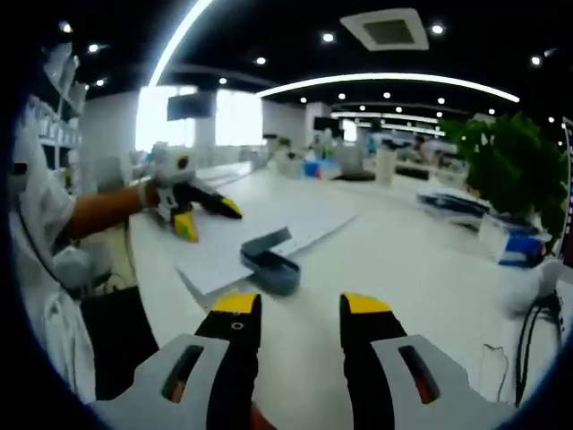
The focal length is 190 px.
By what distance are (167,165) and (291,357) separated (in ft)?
1.014

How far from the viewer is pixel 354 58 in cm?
269.7

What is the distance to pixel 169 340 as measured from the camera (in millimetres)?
88

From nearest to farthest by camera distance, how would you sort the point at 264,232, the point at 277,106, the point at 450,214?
the point at 264,232 < the point at 450,214 < the point at 277,106

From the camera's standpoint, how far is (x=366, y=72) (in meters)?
2.997

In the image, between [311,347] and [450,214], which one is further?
[450,214]

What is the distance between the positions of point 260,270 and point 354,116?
19.090ft

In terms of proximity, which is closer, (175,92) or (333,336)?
(333,336)

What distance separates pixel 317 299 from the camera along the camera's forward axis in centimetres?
14.8

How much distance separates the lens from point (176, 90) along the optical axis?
3180mm

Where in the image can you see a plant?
(506, 161)

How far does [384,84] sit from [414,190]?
4.659 meters

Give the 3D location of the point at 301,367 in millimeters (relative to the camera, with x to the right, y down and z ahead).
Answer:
(2, 98, 87)

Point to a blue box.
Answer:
(515, 253)

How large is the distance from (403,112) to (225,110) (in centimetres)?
502.5

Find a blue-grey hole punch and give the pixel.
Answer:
(269, 262)

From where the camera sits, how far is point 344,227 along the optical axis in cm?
29.5

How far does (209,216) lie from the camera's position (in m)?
0.314

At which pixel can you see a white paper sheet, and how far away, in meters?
(215, 262), 0.186 meters

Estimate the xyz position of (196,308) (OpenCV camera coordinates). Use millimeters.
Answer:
(-83, 83, 125)

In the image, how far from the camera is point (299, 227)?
28.6 centimetres
